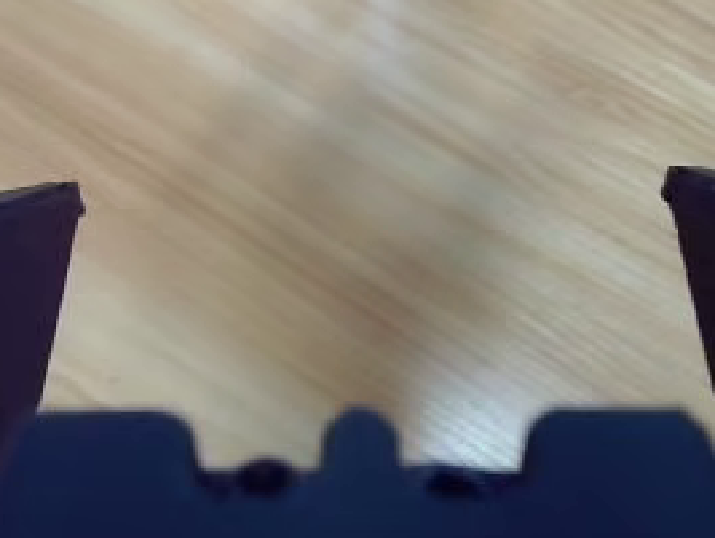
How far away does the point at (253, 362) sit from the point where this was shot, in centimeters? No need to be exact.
27

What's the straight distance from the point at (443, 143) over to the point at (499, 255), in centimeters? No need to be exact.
4

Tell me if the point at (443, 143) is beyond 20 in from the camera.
nope

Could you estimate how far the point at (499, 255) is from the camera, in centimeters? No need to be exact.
27

